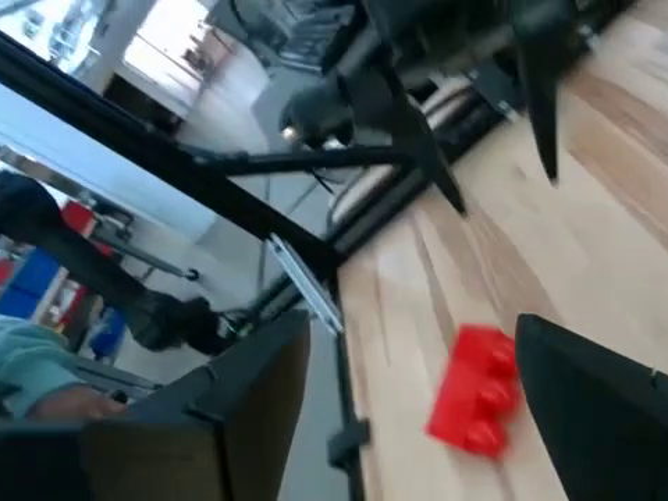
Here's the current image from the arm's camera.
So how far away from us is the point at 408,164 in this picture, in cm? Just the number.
59.4
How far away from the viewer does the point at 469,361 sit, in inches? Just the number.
13.7
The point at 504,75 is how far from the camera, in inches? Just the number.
20.1
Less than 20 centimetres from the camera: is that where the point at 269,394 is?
yes
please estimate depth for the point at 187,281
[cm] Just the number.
426.3
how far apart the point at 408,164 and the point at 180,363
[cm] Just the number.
300.5
